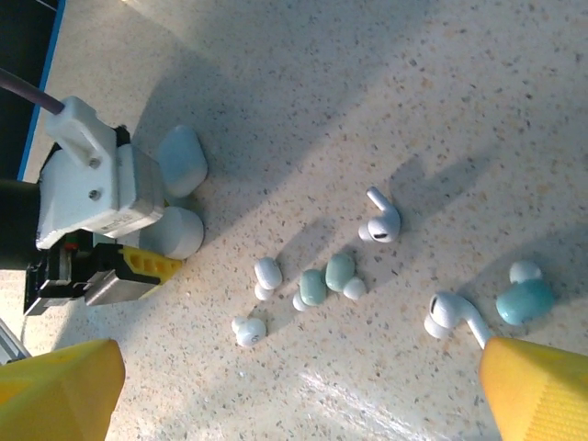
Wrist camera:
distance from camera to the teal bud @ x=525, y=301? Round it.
15 centimeters
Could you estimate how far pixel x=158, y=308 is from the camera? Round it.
31 centimeters
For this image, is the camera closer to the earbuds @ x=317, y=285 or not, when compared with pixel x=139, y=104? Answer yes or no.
yes
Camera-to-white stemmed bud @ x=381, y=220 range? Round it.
19 centimeters
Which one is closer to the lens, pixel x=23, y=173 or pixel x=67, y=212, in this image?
pixel x=67, y=212
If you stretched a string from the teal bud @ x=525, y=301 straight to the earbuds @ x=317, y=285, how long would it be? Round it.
10 centimeters
